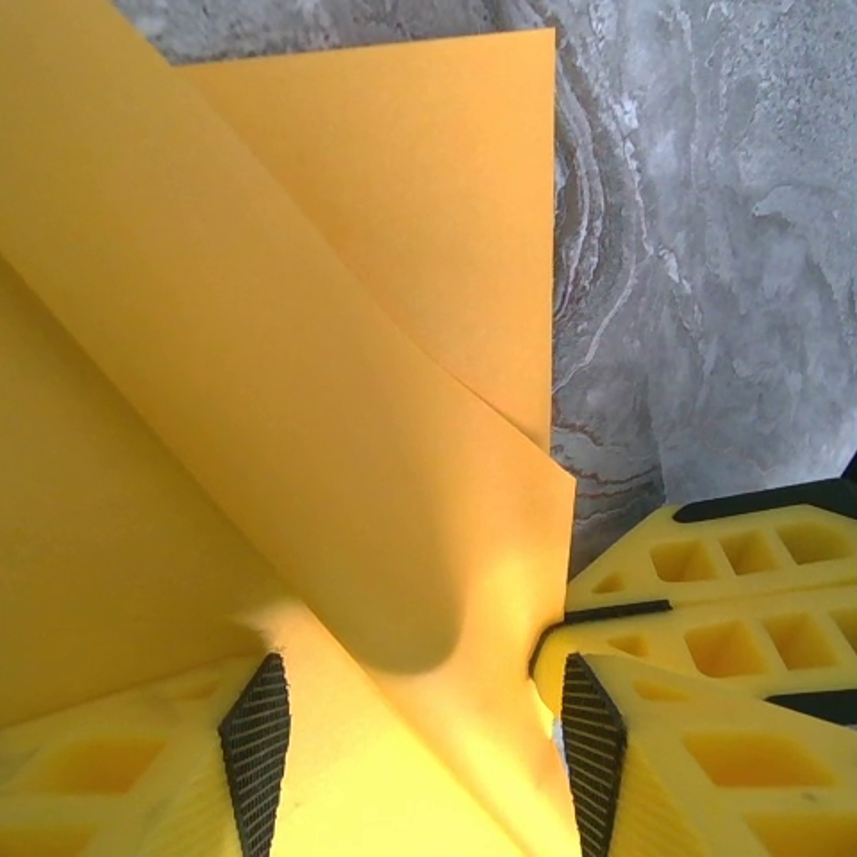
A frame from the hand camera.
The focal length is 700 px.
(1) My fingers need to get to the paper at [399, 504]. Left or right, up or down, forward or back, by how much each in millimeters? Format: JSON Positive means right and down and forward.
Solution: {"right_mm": -3, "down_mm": -25, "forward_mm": 7}
